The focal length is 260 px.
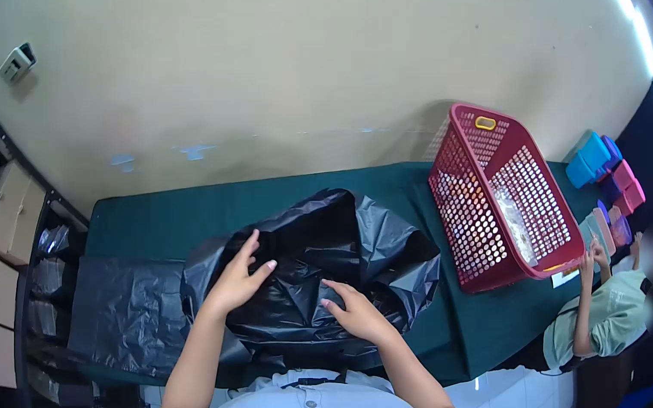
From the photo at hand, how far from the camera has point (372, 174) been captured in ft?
3.062

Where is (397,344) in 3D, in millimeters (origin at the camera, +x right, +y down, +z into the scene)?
(122, 231, 383)

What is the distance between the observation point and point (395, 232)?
1.822ft

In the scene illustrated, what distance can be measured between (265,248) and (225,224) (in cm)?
19.6

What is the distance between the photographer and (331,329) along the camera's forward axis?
20.60 inches

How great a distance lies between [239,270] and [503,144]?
1.036 meters

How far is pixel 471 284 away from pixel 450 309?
10.7 cm

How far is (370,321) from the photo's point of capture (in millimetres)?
410

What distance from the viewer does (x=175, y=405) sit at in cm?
26.9

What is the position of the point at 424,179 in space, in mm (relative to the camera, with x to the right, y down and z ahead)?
(364, -92, 927)

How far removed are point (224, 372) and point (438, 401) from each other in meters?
0.515

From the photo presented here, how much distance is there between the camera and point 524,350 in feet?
2.344

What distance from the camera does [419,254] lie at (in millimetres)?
546

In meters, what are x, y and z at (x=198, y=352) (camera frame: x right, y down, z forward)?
(-0.185, 0.221, 0.311)

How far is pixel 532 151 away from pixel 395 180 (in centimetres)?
57.2

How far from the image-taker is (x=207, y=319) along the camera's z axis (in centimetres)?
32.8

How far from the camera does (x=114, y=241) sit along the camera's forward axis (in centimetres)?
66.4
